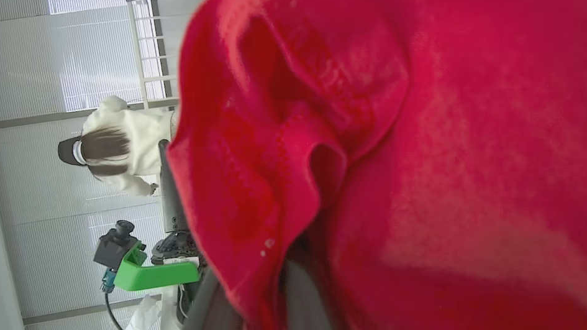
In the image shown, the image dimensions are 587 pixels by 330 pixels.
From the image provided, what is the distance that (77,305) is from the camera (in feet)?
7.282

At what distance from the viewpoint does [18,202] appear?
2021mm

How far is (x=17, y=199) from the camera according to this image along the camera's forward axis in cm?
201.4

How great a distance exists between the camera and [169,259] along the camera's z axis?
0.258 meters

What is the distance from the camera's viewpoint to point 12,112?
1.948 meters

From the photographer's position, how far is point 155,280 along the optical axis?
0.252m

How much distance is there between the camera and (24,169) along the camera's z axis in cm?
200.1
